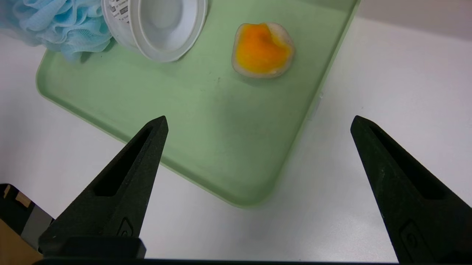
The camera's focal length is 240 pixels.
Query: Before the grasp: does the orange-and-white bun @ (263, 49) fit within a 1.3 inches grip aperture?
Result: No
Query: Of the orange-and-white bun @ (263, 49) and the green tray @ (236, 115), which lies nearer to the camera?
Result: The orange-and-white bun
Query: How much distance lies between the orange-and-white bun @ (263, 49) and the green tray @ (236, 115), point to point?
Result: 7.5 centimeters
